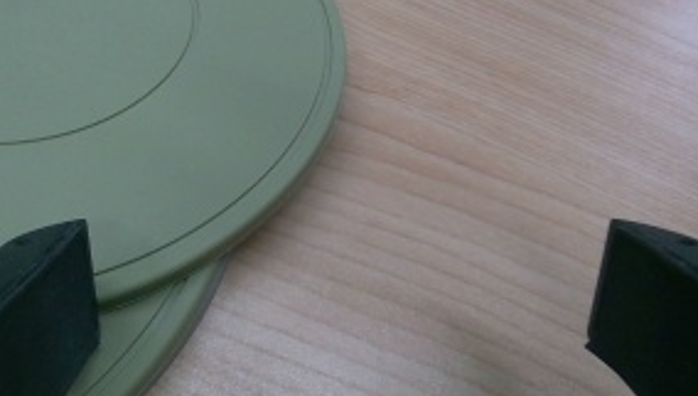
How far do you reckon the surface at (426, 306) is from the surface at (251, 279)? Answer: ~1.6 inches
How far is the surface at (544, 183) from the surface at (396, 229)? Answer: ~1.8 inches
Work out how far the surface at (396, 229) is from the camera's viewpoint. Answer: ~5.2 inches
Report the point-to-point distance between the surface at (502, 23) and the surface at (561, 198). Answer: ~2.7 inches
